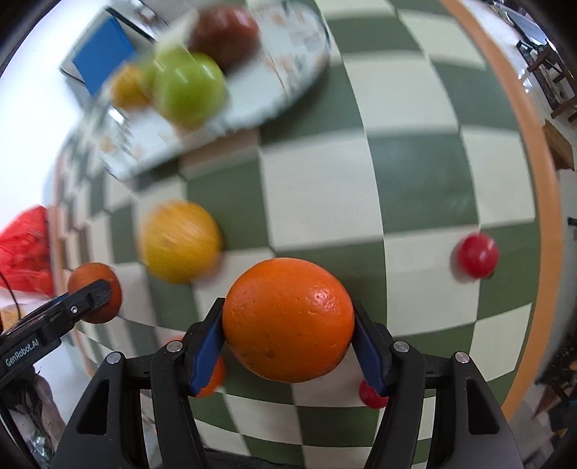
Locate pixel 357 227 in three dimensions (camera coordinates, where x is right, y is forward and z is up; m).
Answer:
(0.048, 0.145, 0.011)

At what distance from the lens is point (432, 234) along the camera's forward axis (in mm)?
129

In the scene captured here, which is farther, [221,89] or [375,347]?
[221,89]

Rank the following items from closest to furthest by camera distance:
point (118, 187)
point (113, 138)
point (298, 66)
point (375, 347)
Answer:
point (375, 347) → point (298, 66) → point (113, 138) → point (118, 187)

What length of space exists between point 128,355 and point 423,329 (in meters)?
0.382

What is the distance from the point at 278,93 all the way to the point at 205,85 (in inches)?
2.24

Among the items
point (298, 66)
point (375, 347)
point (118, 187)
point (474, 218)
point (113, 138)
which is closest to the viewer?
point (375, 347)

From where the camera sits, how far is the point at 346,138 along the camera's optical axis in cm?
14.2

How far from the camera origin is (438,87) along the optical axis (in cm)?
11.3

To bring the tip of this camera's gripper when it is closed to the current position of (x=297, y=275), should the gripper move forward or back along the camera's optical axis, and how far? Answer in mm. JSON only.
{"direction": "back", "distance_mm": 46}

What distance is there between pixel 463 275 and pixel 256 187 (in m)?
0.170

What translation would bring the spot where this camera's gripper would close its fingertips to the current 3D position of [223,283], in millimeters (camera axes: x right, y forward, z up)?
(-54, 50, 4)

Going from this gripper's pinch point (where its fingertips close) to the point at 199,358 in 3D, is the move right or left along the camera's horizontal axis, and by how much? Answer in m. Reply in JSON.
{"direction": "left", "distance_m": 0.029}

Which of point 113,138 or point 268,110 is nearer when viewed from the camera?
point 268,110

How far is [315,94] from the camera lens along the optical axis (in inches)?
5.69

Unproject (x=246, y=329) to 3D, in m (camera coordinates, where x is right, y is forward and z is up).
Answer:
(-0.015, 0.078, -0.032)

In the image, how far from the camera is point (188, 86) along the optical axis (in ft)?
0.371

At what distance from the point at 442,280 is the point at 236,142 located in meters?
0.192

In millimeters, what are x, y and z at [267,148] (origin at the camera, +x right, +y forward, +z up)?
(-15, 159, 74)

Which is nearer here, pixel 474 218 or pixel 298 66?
pixel 474 218

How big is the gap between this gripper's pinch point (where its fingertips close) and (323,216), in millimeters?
65

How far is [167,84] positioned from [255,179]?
4.06 inches

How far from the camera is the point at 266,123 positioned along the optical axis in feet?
0.518

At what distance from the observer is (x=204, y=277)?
0.607 ft

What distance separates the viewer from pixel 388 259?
0.140 metres

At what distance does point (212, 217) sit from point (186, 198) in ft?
0.118

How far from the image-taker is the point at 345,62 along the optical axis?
5.27 inches
